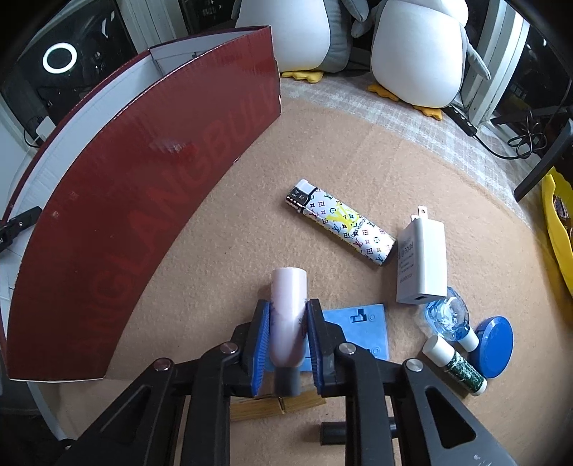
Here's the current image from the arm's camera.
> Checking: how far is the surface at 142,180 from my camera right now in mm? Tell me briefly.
It's roughly 99 mm from the lens.
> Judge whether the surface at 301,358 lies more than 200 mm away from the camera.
no
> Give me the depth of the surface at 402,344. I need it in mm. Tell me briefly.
Roughly 121 mm from the viewpoint.
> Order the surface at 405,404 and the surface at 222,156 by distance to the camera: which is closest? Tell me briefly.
The nearer one is the surface at 405,404.
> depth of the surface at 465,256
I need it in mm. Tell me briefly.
That's 138 mm.
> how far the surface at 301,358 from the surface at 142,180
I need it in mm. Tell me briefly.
They're about 129 mm apart.
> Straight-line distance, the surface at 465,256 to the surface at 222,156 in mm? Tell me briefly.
About 213 mm.
